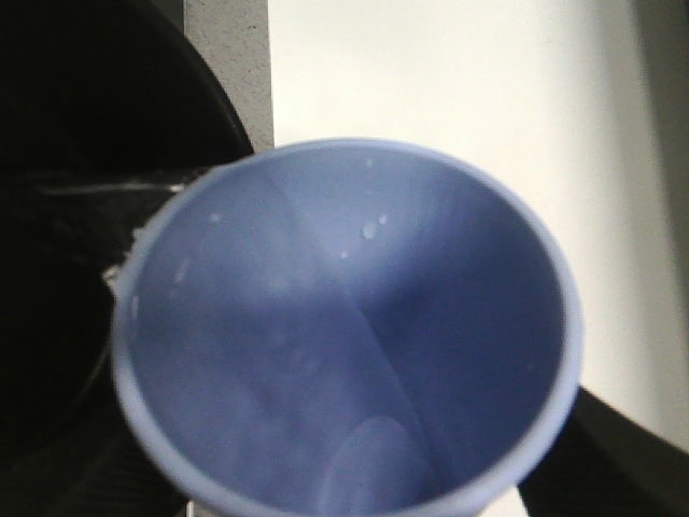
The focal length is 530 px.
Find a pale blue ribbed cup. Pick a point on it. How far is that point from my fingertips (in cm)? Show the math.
Where the fingertips would meet: pixel (351, 390), depth ≈ 11.7 cm
Pale blue ribbed cup: pixel (348, 320), depth ≈ 16.0 cm
Forward = object depth − fingertip depth = 16.0 − 11.7 = 4.3 cm
Right of the fingertips ≈ -0.1 cm
Down from the fingertips ≈ -1.0 cm
Total distance = √(forward² + right² + down²) = √(4.3² + (-0.1)² + (-1.0)²) = 4.4 cm
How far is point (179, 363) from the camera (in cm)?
10.5
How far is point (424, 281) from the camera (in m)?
0.146
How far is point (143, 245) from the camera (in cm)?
10.0
